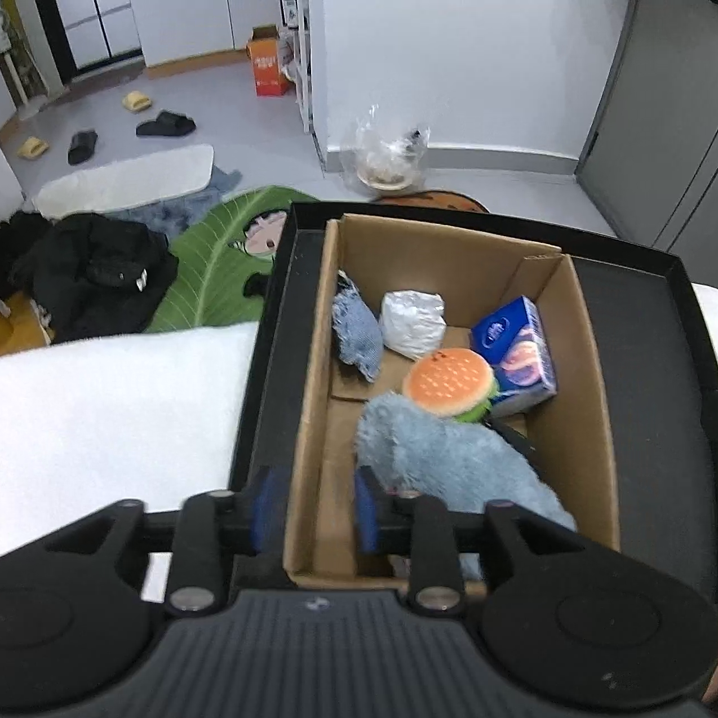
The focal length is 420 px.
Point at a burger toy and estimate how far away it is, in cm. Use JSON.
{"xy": [451, 386], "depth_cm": 24.2}
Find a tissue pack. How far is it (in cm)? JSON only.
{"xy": [519, 350], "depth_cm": 24.5}
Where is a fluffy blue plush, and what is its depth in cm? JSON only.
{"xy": [440, 451], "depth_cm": 18.3}
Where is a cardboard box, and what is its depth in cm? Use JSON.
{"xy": [316, 361], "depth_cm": 19.4}
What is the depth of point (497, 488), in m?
0.170
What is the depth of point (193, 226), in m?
1.054
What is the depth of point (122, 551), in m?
0.072
